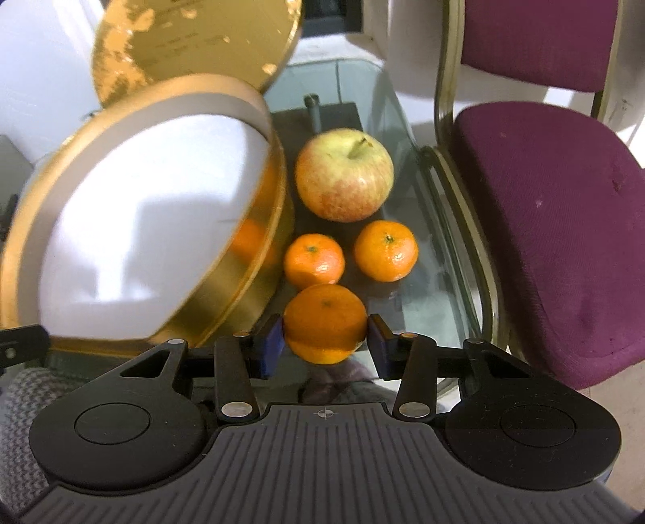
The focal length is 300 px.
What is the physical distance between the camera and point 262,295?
0.723 ft

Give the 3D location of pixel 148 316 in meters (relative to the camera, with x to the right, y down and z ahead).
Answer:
(-0.158, 0.050, 0.224)

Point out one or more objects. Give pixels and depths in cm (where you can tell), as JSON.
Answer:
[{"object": "gold box", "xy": [226, 306], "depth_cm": 18.6}, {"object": "apple", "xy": [345, 175], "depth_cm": 21.3}, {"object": "orange", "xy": [325, 323], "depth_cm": 13.5}, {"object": "glass table", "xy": [427, 306]}]

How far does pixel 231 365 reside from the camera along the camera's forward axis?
78mm

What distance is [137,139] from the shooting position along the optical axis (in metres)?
0.342

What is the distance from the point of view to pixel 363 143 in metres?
0.228

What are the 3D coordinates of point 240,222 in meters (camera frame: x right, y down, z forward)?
(-0.053, -0.021, 0.172)

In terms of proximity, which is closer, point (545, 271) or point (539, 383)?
point (539, 383)

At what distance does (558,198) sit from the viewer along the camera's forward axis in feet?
0.867

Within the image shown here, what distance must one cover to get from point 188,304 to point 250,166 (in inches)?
7.04

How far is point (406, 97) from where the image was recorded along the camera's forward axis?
1.606ft

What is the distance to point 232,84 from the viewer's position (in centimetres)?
27.4

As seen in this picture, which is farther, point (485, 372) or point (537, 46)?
point (537, 46)

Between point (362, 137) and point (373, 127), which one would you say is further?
point (373, 127)

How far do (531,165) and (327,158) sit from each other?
0.827 ft

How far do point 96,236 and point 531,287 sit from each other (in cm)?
45.9

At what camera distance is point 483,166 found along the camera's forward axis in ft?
0.967

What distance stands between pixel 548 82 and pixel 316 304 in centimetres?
49.8
